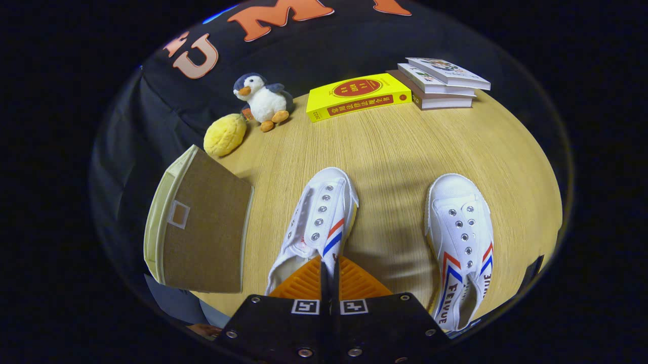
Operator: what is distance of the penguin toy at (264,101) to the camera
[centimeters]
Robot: 39.6
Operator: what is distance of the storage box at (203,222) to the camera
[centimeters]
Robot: 20.2
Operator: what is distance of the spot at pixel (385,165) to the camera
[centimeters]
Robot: 26.5
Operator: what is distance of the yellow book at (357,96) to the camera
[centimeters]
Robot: 34.2
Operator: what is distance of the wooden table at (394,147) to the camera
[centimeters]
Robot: 27.8
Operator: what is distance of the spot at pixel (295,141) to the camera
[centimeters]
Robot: 38.3
